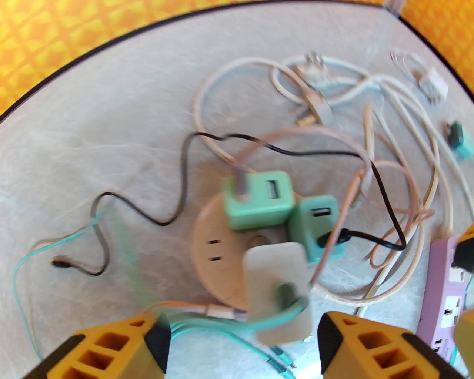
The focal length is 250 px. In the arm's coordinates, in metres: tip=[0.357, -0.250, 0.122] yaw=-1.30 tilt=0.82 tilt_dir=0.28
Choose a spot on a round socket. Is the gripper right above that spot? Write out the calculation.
Round socket: at (213, 273)
Going straight down, the gripper lands at: (225, 300)
Gap right in the image ≈ -0.008 m
Gap up in the image ≈ 0.020 m
Image right, in the arm's axes = (cos(yaw), sin(yaw)) = (cos(-1.30), sin(-1.30)) = (0.267, -0.964)
Image up, in the arm's axes = (-sin(yaw), cos(yaw)) = (0.964, 0.267)
Move = gap right × image right + gap up × image up = -0.008 × (0.267, -0.964) + 0.020 × (0.964, 0.267) = (0.017, 0.013) m
New position = tip + move = (0.357, -0.250) + (0.017, 0.013) = (0.374, -0.237) m
Length of the move = √(0.017² + 0.013²) = 0.021 m
Lined up (within 0.02 m)? 0.021 ≥ 0.02, so no
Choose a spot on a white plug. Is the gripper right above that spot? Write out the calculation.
White plug: at (276, 281)
Going straight down, the gripper lands at: (225, 300)
Gap right in the image ≈ 0.026 m
Gap up in the image ≈ 0.012 m
Image right, in the arm's axes = (cos(yaw), sin(yaw)) = (cos(-1.30), sin(-1.30)) = (0.267, -0.964)
Image up, in the arm's axes = (-sin(yaw), cos(yaw)) = (0.964, 0.267)
Move = gap right × image right + gap up × image up = 0.026 × (0.267, -0.964) + 0.012 × (0.964, 0.267) = (0.019, -0.022) m
New position = tip + move = (0.357, -0.250) + (0.019, -0.022) = (0.376, -0.272) m
Length of the move = √(0.019² + (-0.022)²) = 0.029 m
Lined up (within 0.02 m)? 0.029 ≥ 0.02, so no
